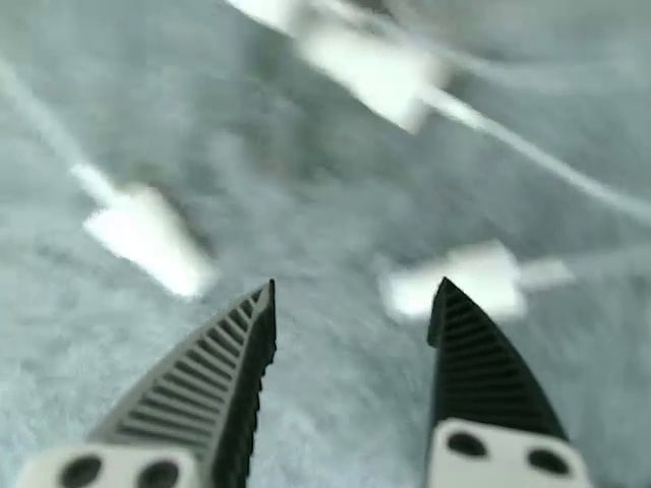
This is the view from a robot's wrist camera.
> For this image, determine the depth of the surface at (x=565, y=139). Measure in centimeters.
14.5 cm.
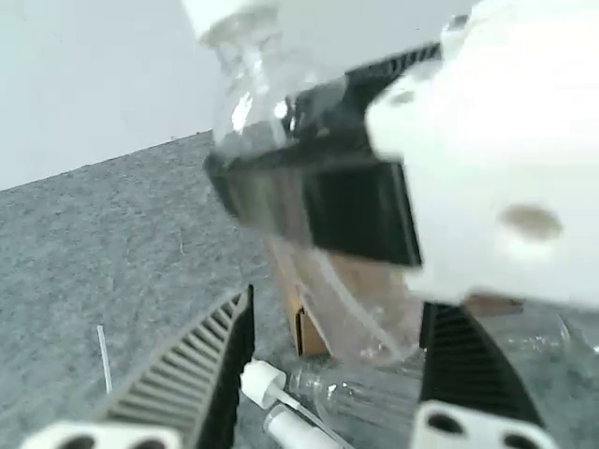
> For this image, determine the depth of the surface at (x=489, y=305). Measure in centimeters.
25.6 cm.
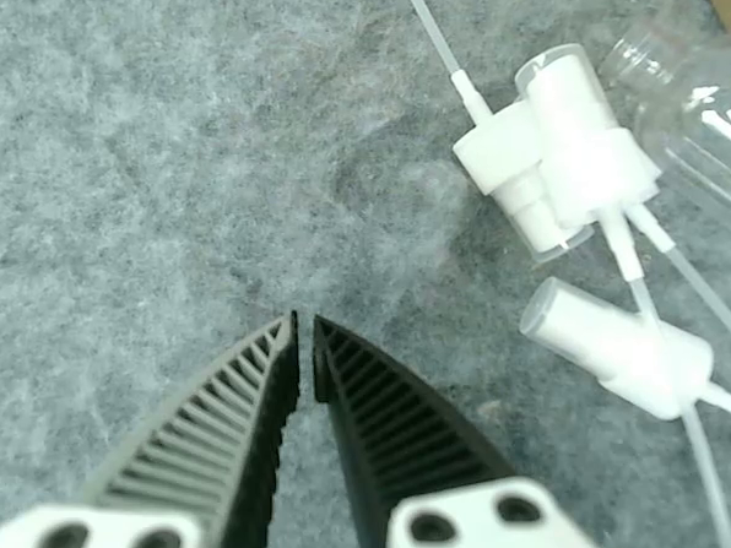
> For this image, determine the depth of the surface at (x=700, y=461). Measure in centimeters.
13.8 cm.
